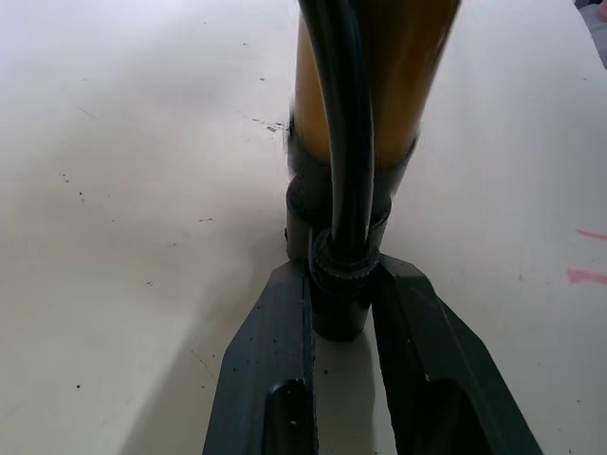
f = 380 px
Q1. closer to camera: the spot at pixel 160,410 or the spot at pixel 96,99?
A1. The spot at pixel 160,410

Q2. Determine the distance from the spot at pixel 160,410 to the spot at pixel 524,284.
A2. 10.7cm

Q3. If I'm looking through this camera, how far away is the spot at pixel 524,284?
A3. 11.4cm

